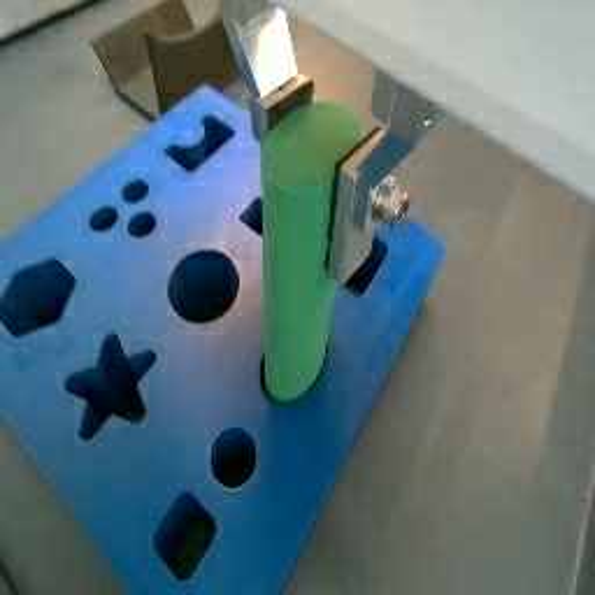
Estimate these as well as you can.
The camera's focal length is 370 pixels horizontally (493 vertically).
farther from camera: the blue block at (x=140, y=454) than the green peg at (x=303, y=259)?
Yes
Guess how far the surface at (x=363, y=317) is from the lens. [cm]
~22.1 centimeters
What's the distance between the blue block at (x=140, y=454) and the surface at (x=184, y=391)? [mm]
~31 millimeters
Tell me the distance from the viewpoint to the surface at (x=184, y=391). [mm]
~193 millimeters
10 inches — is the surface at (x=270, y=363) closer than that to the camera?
Yes
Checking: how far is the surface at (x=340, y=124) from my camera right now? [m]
~0.127 meters
